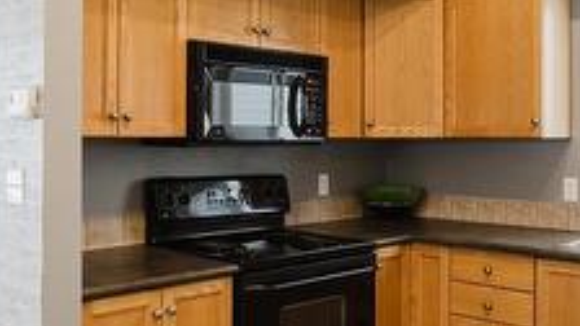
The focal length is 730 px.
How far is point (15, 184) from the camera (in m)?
2.27
